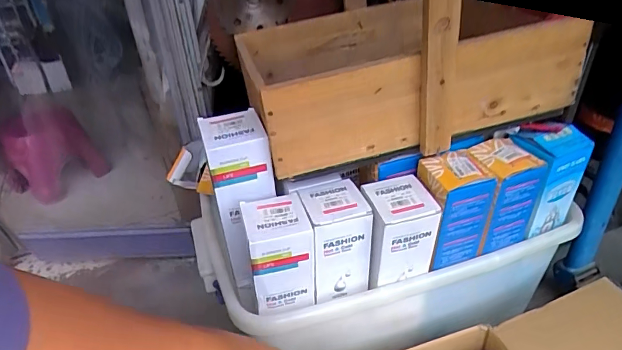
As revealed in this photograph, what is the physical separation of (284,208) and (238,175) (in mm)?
74

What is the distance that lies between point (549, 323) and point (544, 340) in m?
0.027

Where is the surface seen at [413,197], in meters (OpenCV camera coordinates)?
(0.131, 0.029, 0.561)

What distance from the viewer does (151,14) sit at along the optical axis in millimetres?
882

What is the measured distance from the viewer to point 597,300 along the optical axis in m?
0.629

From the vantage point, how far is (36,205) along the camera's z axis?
1315mm

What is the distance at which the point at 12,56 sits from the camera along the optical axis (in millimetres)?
2025

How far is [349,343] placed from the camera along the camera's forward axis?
0.648 metres

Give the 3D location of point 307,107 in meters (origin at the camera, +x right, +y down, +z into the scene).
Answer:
(-0.004, -0.079, 0.515)

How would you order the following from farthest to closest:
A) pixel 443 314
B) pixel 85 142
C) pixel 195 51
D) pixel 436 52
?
1. pixel 85 142
2. pixel 195 51
3. pixel 443 314
4. pixel 436 52

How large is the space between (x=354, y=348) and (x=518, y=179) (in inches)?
13.50

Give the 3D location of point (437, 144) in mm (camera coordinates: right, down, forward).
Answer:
(166, -40, 577)

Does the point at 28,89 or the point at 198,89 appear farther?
the point at 28,89

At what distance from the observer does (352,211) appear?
1.800 feet

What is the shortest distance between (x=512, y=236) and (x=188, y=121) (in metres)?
0.629

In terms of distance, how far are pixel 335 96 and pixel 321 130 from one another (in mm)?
48

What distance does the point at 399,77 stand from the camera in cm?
52.2

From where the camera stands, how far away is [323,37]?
738 millimetres

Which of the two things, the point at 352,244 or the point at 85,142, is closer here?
the point at 352,244

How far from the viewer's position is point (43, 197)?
1.303 meters

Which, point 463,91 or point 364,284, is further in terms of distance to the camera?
point 364,284

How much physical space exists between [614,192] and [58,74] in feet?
7.098

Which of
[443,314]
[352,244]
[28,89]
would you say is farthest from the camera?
[28,89]
